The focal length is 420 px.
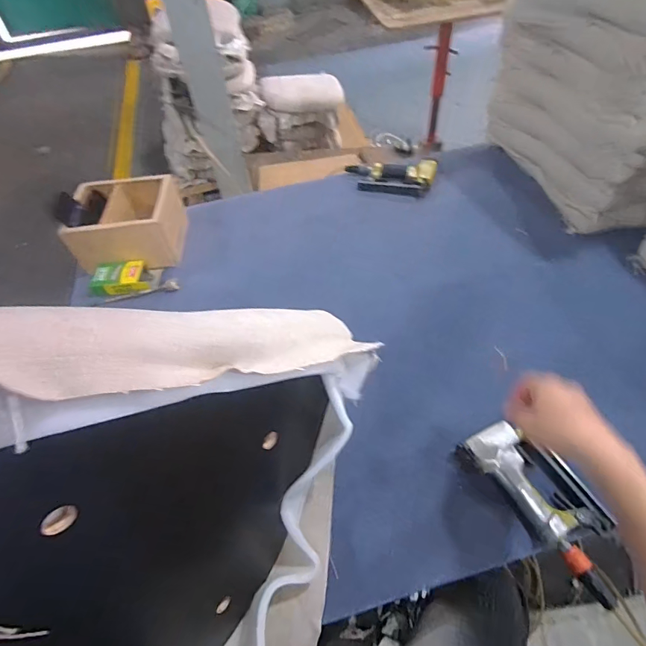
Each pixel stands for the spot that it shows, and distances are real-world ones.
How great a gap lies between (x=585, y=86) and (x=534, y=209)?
271mm

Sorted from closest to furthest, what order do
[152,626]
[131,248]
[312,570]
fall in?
[152,626] < [312,570] < [131,248]

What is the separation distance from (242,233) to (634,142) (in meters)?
0.827

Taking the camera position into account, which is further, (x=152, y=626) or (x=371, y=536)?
(x=371, y=536)

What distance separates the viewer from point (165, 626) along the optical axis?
44.7 centimetres

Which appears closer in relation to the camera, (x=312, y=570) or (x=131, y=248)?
(x=312, y=570)

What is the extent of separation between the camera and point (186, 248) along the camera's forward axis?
0.985 meters

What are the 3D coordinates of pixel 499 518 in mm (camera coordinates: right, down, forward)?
(253, 280, 597)

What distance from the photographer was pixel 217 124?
148.0 cm

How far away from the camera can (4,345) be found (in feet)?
0.674

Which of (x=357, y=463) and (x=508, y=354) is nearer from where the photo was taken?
(x=357, y=463)

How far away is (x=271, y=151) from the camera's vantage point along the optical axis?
2.299 metres

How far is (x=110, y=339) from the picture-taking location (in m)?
0.265

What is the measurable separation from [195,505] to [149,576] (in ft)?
0.258

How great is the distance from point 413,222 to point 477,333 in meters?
0.363

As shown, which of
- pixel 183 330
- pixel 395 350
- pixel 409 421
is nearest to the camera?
pixel 183 330

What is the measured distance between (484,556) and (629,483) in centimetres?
28.5

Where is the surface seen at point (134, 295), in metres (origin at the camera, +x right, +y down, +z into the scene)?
(-0.420, -0.062, 0.929)

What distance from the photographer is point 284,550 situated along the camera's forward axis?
624 mm

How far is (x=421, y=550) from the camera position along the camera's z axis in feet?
1.937

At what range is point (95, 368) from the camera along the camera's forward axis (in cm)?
24.7

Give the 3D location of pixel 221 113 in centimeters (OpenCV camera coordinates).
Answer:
(-35.7, -73.3, 146.0)

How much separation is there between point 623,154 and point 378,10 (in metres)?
0.933
